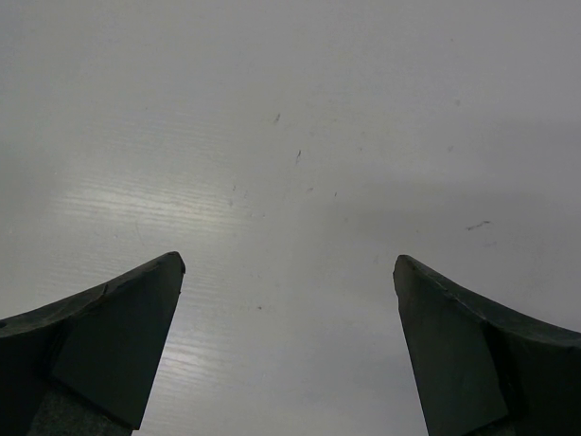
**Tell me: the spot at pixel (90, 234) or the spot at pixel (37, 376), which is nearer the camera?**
The spot at pixel (37, 376)

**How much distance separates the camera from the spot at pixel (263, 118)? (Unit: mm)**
304 mm

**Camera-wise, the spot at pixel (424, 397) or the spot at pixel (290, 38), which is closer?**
The spot at pixel (424, 397)

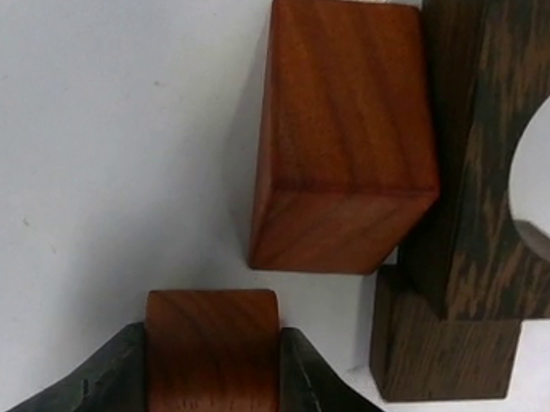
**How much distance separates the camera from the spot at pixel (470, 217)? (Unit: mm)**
112 mm

